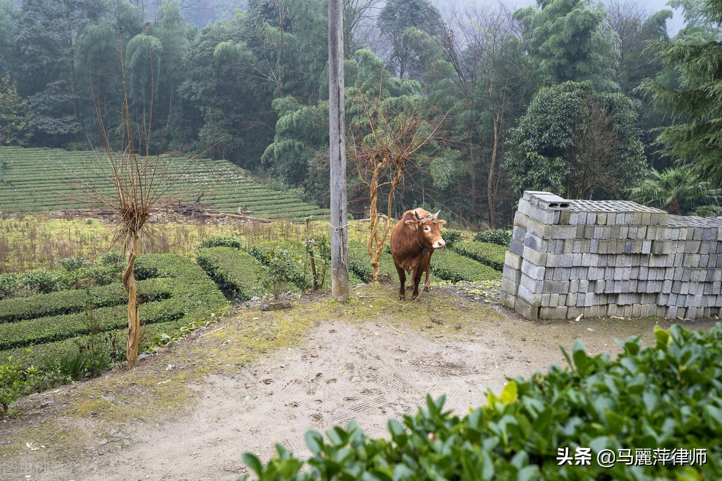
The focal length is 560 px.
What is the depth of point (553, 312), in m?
7.020
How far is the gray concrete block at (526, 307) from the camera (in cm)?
709.0
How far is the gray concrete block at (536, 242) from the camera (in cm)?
678.5
